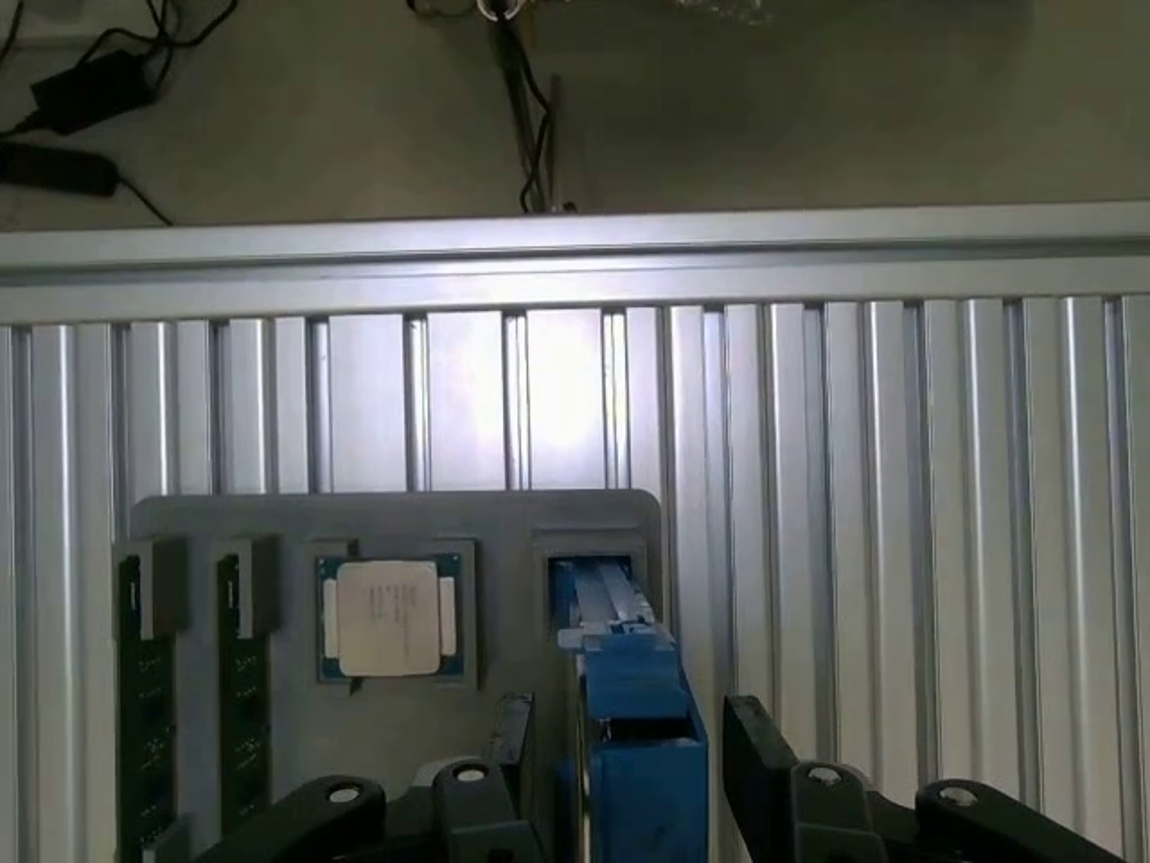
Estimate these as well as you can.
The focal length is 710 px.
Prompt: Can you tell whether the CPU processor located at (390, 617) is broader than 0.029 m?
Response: yes

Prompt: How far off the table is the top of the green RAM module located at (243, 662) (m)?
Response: 0.034 m

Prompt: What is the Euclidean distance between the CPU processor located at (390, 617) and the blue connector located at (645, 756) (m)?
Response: 0.160 m

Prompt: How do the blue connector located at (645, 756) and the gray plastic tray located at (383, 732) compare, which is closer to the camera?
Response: the blue connector

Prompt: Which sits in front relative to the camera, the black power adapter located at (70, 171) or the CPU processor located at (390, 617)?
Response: the CPU processor

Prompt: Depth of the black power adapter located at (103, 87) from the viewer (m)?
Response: 1.114 m

